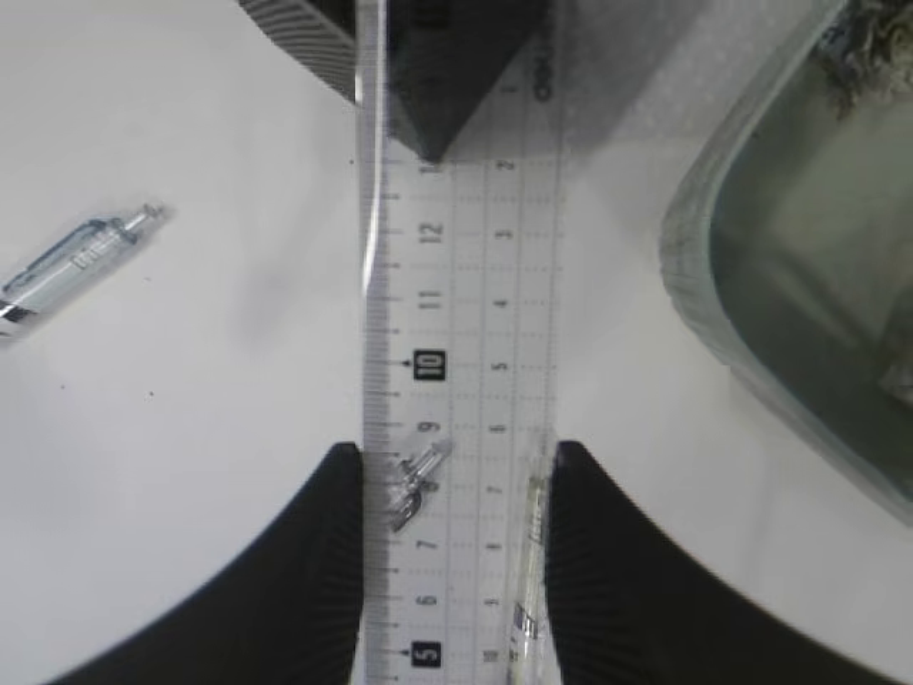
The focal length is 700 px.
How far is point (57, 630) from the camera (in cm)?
25.5
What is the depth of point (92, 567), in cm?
25.4
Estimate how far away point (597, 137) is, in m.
0.237
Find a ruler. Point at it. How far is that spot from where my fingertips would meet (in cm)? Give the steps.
Where the fingertips would meet: pixel (452, 462), depth ~ 12.1 cm
Ruler: pixel (461, 234), depth ~ 10.9 cm
Forward = object depth - fingertip depth = 10.9 - 12.1 = -1.2 cm
Right of the fingertips ~ 0.2 cm
Down from the fingertips ~ -3.8 cm
Total distance = sqrt(forward**2 + right**2 + down**2) = sqrt((-1.2)**2 + 0.2**2 + (-3.8)**2) = 4.0 cm
